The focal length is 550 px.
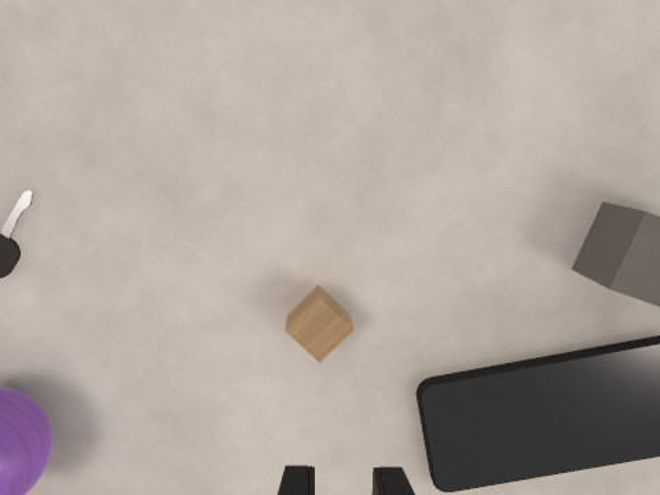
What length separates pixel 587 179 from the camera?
0.311 metres

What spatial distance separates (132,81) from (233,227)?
0.095 metres

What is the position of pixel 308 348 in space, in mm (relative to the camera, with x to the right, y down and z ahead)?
(-12, 54, 298)

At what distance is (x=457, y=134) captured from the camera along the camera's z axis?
11.97 inches

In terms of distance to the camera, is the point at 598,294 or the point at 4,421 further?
the point at 598,294

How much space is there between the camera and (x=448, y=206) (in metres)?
0.312

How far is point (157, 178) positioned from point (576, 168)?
0.231 metres

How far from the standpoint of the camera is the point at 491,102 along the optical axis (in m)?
0.301

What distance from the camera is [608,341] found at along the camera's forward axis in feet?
1.086

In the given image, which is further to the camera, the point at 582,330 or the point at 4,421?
the point at 582,330

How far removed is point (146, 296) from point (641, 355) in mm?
286

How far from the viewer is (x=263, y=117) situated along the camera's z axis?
29.8 cm

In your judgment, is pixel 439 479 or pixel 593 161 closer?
pixel 593 161

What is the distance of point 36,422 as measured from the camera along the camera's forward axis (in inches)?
11.59

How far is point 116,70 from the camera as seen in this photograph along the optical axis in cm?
29.1

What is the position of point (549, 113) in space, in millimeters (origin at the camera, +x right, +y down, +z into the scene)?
(118, -72, 303)

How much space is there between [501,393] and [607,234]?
107mm
